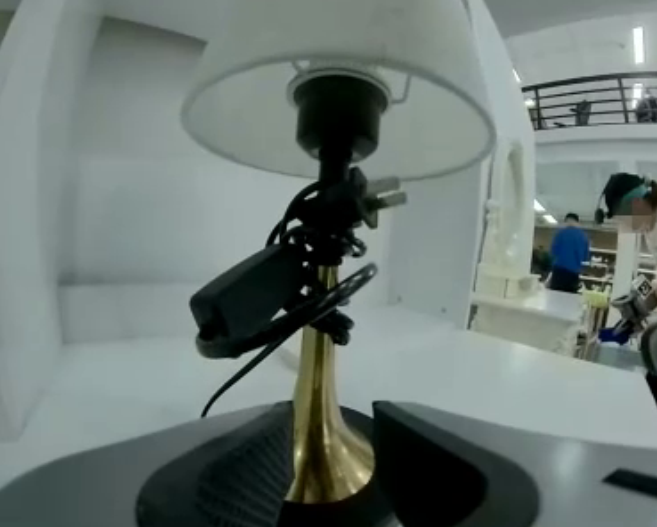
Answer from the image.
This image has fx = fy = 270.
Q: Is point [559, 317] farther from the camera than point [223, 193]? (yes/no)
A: Yes.
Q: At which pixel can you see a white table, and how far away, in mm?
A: [536, 369], 351 millimetres
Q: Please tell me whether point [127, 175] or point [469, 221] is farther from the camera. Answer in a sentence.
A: Point [469, 221] lies farther out.
